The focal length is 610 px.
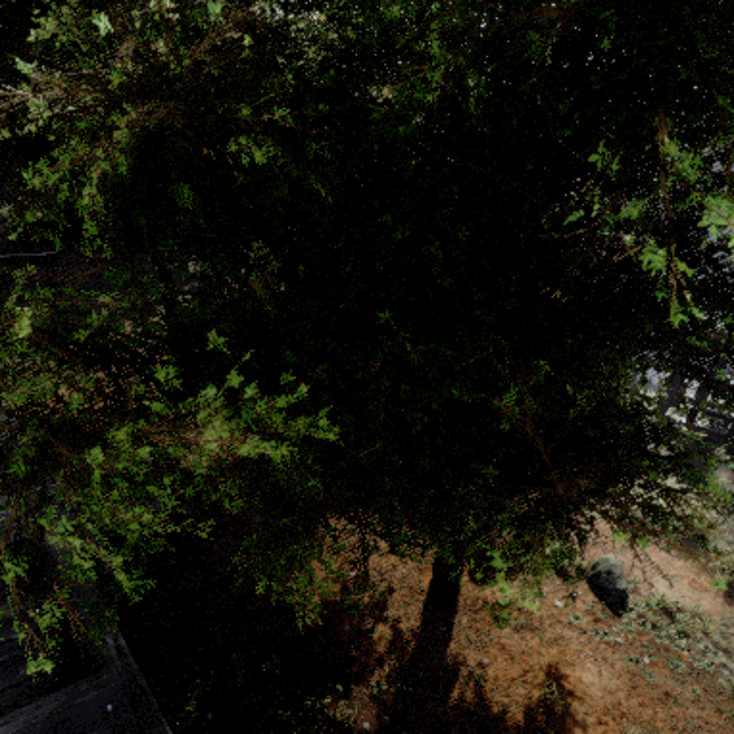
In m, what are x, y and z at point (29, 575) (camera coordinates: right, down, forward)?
(-2.91, 1.86, 5.37)

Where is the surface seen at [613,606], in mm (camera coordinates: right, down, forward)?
(4464, 4334, 10235)

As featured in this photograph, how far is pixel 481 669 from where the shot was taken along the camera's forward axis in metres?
8.73

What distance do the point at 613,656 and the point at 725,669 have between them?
183 centimetres

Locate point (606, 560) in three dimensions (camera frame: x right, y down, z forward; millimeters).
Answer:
(4523, 3671, 10825)

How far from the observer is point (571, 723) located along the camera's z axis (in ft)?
25.9

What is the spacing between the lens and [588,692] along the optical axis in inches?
332

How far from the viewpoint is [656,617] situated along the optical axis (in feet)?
32.7

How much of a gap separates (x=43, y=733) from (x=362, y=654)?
5.89 m

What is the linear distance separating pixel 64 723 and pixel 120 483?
2026 millimetres

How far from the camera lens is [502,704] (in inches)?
321

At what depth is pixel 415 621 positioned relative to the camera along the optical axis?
9592 millimetres

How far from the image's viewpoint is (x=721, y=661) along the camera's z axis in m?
9.12

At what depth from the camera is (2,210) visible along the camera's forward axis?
34.2m

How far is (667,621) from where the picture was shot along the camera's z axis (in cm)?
994
